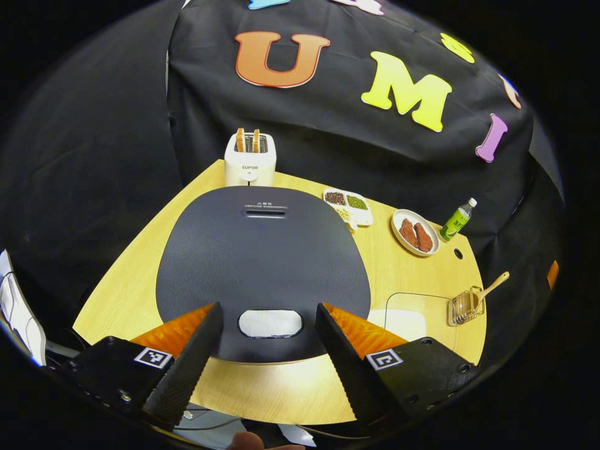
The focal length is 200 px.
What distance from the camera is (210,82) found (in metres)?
0.474

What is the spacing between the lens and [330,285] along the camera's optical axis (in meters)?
0.185

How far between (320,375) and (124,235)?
0.885 meters

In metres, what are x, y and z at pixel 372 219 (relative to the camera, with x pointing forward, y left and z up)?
(0.550, -0.209, 0.020)

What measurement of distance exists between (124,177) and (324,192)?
721mm

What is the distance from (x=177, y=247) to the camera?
0.174 meters

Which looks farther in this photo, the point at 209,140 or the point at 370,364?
the point at 209,140

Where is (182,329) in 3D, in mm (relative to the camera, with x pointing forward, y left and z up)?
(92, 71, -75)

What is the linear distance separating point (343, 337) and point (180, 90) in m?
0.896

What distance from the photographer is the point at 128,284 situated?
0.878 feet

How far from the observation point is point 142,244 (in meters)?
0.340

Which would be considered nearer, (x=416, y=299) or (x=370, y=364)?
(x=370, y=364)

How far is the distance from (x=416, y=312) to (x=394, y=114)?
67.7 centimetres

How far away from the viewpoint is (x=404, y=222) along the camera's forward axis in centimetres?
57.0

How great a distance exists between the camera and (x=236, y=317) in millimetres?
145

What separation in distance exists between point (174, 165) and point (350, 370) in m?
0.918

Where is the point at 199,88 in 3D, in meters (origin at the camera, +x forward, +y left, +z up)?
(0.484, 0.340, 0.567)

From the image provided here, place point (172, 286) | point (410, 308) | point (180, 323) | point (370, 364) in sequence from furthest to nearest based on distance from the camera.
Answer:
point (410, 308) → point (172, 286) → point (180, 323) → point (370, 364)

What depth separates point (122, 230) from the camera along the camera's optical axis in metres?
0.577

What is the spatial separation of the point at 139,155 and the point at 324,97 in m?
0.697

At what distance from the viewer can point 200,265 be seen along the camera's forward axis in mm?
169

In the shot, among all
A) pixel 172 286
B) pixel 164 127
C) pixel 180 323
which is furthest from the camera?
pixel 164 127

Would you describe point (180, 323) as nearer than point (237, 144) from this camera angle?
Yes
